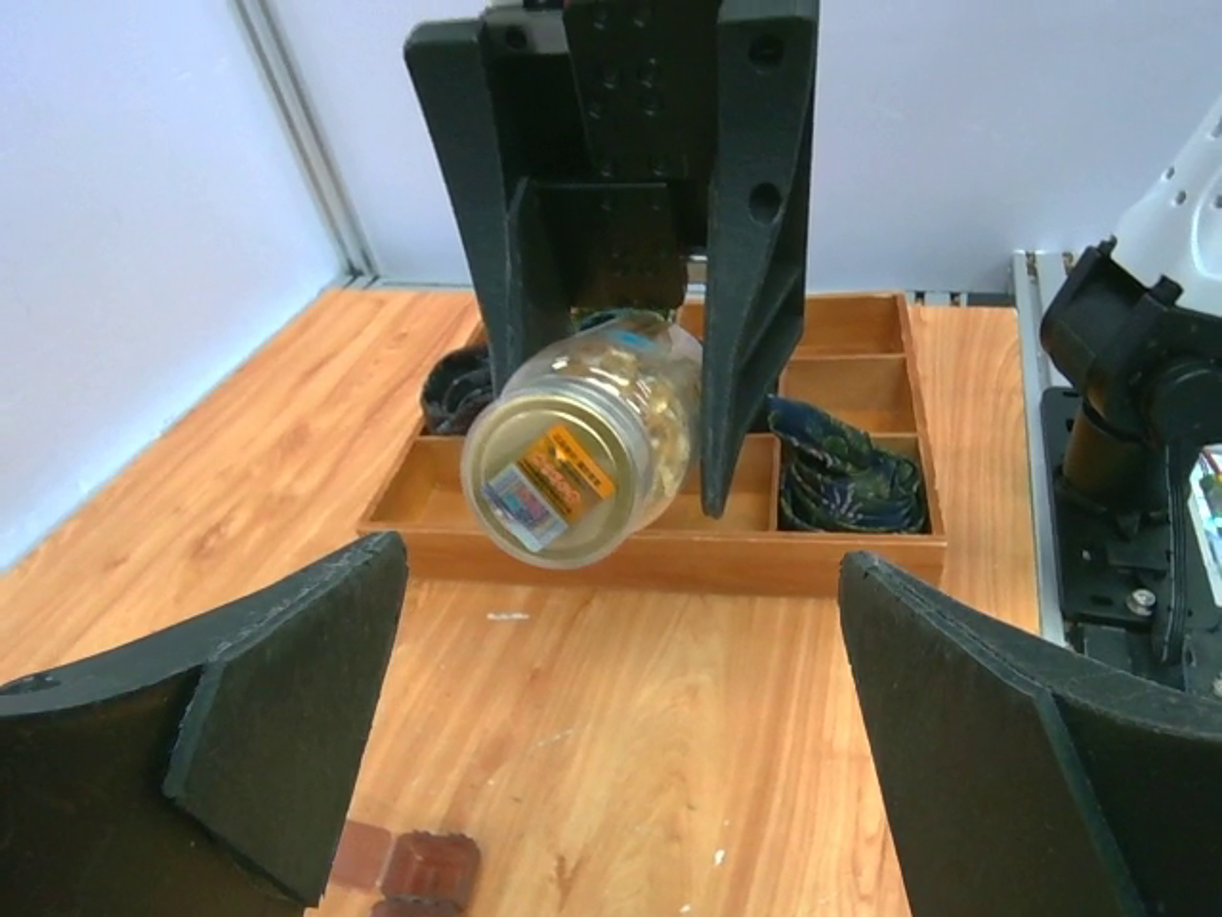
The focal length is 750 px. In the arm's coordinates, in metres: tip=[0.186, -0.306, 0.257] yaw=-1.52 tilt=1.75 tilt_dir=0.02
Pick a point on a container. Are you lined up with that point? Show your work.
Container: at (604, 430)
Where the gripper would land, going straight down: below the picture
Offset right in the picture ≈ 0.000 m
Offset up in the picture ≈ 0.016 m
Picture right, in the arm's axes = (cos(yaw), sin(yaw)) = (cos(-1.52), sin(-1.52)) = (0.051, -0.999)
Picture up, in the arm's axes = (-sin(yaw), cos(yaw)) = (0.999, 0.051)
Move = offset right × picture right + offset up × picture up = 0.000 × (0.051, -0.999) + 0.016 × (0.999, 0.051) = (0.016, 0.001) m
Target = tip + move = (0.186, -0.306) + (0.016, 0.001) = (0.202, -0.305) m
Length of the move = √(0.016² + 0.001²) = 0.016 m
Lined up (within 0.02 m)? 0.016 < 0.02, so yes
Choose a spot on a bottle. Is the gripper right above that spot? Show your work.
Bottle: at (573, 459)
Where the gripper would land, going straight down: below the picture
Offset right in the picture ≈ -0.007 m
Offset up in the picture ≈ 0.013 m
Picture right, in the arm's axes = (cos(yaw), sin(yaw)) = (cos(-1.52), sin(-1.52)) = (0.051, -0.999)
Picture up, in the arm's axes = (-sin(yaw), cos(yaw)) = (0.999, 0.051)
Move = offset right × picture right + offset up × picture up = -0.007 × (0.051, -0.999) + 0.013 × (0.999, 0.051) = (0.013, 0.008) m
Target = tip + move = (0.186, -0.306) + (0.013, 0.008) = (0.199, -0.298) m
Length of the move = √(0.013² + 0.008²) = 0.015 m
Lined up (within 0.02 m)? 0.015 < 0.02, so yes
